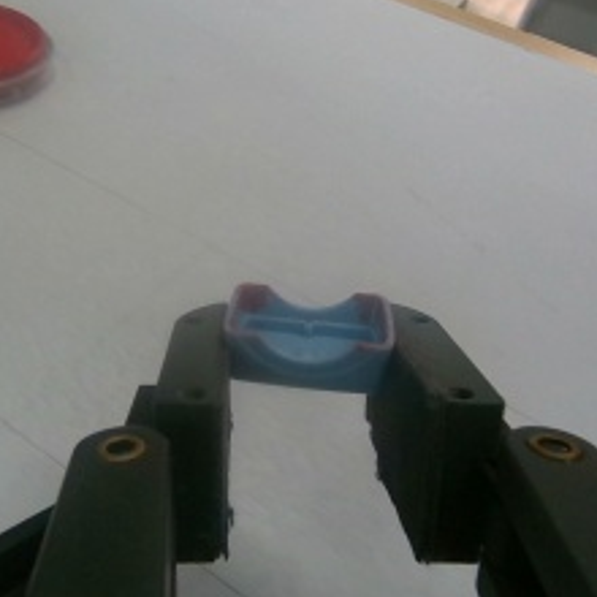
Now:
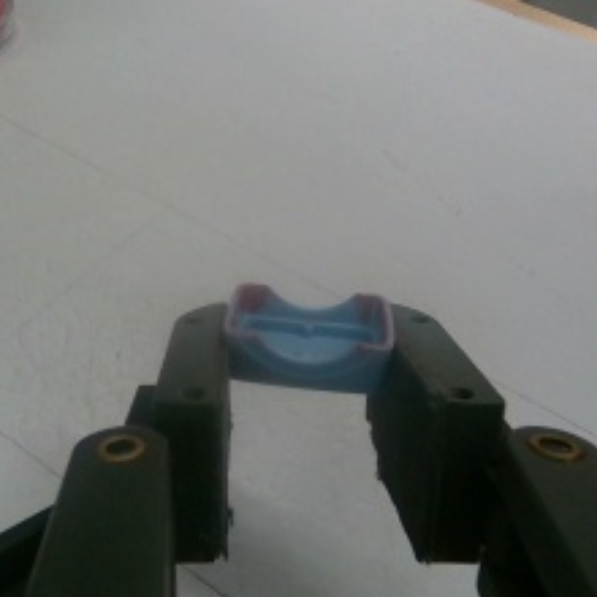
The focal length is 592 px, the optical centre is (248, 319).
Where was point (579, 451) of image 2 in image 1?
on the gripper
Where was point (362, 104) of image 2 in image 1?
[384, 142]
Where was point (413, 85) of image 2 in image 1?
[432, 122]
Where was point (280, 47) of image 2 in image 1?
[304, 86]
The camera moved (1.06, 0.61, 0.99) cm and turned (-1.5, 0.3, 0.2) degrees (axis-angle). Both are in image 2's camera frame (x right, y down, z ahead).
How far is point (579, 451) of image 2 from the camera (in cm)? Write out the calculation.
Match in image 1: it moves with the camera, so can't triangulate
Depth ~ 6.7 cm
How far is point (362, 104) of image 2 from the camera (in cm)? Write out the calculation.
Match in image 1: (384, 142)
Lens distortion: small
Without the rotation = (384, 142) rotated by (1.5, -0.3, -0.2) degrees = (381, 125)
Shift in y = 125 - 104 = 21 px
Pixels from centre = 125 - 319 = -194 px
Depth = (focal length * move down - pixels from centre * move ahead) / shift = (592 * 0.61 - (-194) * 0.99) / 21 = (361.12 - (-192.06)) / 21 = 553.18 / 21 = 26.3 cm
